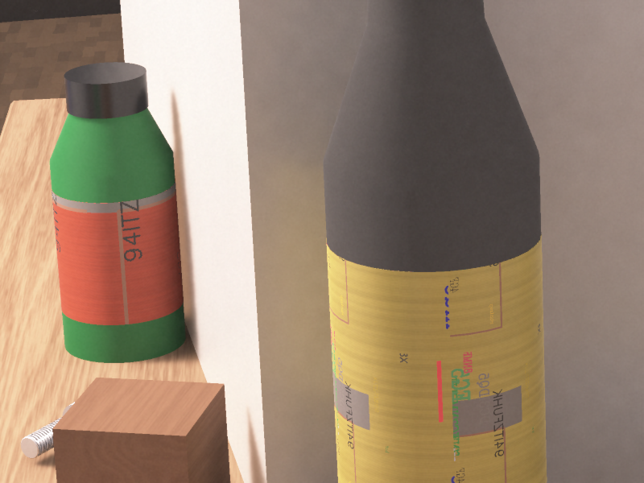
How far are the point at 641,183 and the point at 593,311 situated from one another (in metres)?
0.04

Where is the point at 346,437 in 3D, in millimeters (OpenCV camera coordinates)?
(7, 55, 754)

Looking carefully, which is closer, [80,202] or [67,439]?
[67,439]

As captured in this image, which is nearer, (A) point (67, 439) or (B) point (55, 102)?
(A) point (67, 439)

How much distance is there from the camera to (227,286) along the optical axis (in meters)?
0.87

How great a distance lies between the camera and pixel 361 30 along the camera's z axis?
2.552 feet

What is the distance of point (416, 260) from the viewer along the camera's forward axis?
0.72 meters

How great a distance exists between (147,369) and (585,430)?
0.21 metres

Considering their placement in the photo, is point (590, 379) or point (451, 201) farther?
point (590, 379)

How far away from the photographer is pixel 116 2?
4408mm

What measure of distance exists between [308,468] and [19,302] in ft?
0.88

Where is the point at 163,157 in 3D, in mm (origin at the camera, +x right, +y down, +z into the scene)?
(-58, -31, 975)

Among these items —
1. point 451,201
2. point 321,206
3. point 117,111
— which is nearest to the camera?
point 451,201

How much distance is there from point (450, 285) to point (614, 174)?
0.10 metres

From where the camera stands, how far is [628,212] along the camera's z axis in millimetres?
810

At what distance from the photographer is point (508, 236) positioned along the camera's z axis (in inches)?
28.56

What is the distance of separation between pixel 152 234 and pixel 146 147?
0.03 metres

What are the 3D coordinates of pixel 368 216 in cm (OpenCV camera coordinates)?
(1.2, -0.7, 72.2)

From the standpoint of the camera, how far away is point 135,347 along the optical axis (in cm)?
98.5

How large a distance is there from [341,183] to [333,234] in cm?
1.8

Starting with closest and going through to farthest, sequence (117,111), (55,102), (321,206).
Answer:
(321,206), (117,111), (55,102)

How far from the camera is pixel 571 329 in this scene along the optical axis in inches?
32.23

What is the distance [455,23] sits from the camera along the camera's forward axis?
0.71 m
